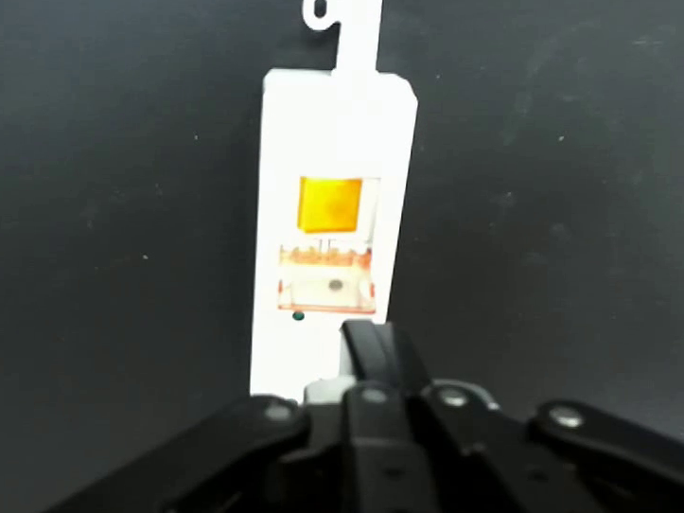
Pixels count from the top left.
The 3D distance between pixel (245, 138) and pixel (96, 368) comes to 12.7 cm.
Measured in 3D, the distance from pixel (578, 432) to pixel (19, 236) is 23.4 cm.
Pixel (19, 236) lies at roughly 27.4 cm from the camera.
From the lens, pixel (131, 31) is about 24.7 cm away.
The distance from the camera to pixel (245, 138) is 26.6 cm.
